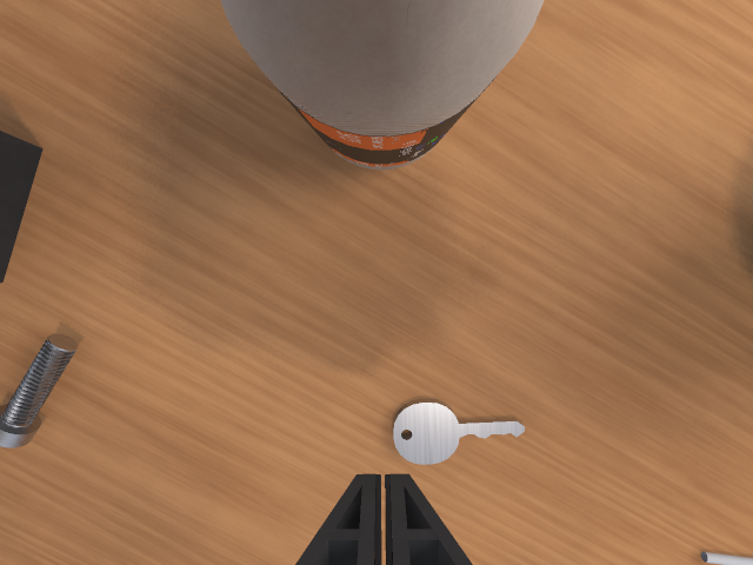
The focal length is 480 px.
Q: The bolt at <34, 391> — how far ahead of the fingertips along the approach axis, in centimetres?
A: Approximately 5.4 centimetres.
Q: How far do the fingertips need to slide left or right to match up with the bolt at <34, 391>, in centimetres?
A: It comes to 11.9 centimetres to the left.
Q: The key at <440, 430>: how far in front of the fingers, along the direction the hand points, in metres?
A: 0.061 metres.
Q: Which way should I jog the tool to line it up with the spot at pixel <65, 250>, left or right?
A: Left, I think.
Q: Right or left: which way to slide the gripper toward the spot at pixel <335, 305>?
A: For the spot at pixel <335, 305>, it's left.
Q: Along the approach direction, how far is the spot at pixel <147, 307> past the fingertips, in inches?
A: 2.6 inches forward.
